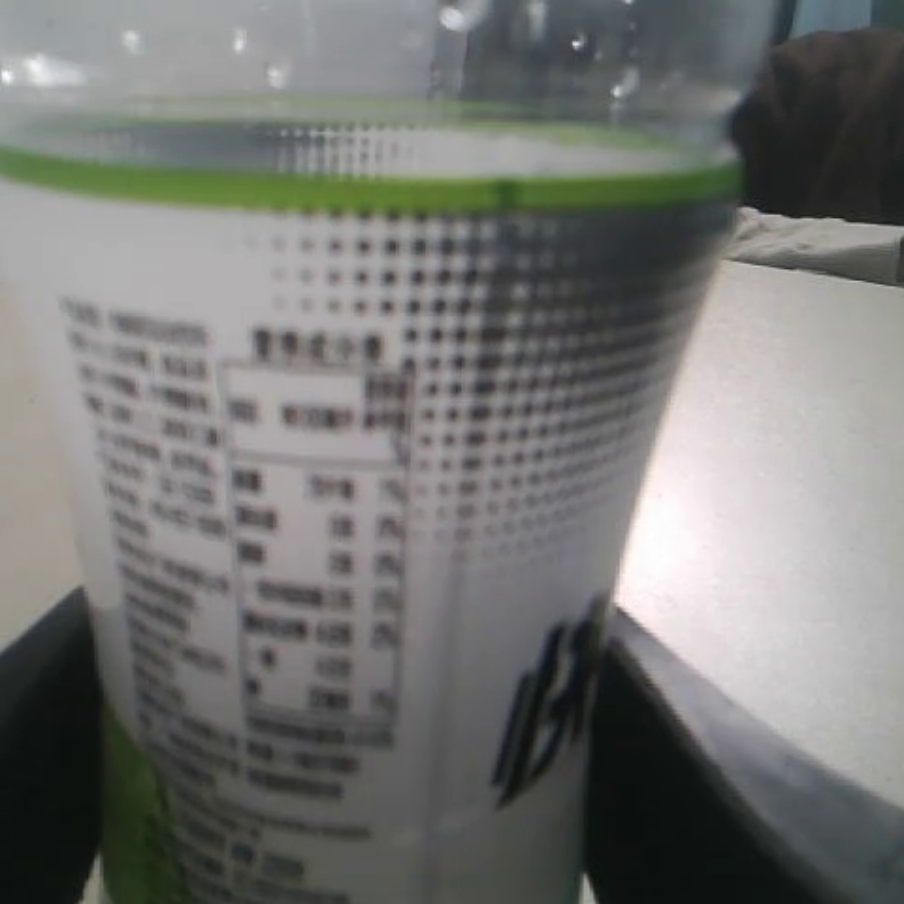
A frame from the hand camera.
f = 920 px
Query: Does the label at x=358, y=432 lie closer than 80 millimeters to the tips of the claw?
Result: Yes
